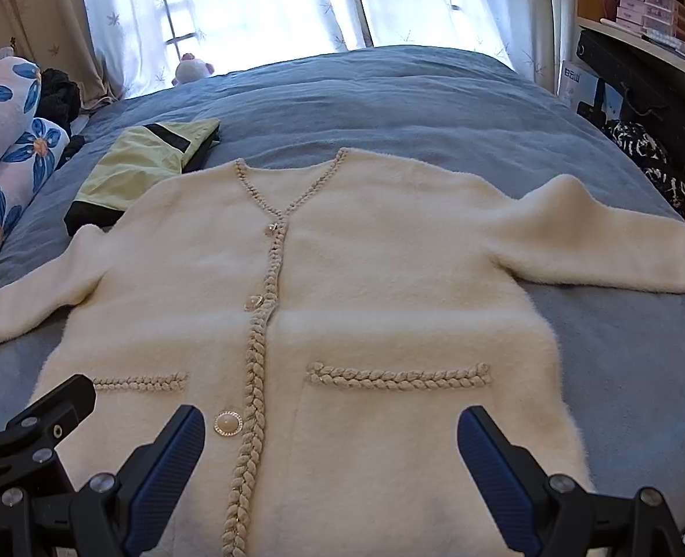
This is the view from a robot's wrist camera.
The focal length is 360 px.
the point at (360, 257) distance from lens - 379 mm
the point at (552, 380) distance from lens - 237 mm
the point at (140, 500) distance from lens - 57 mm
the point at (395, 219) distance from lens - 417 mm
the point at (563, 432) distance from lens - 207 mm
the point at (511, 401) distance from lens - 237 mm
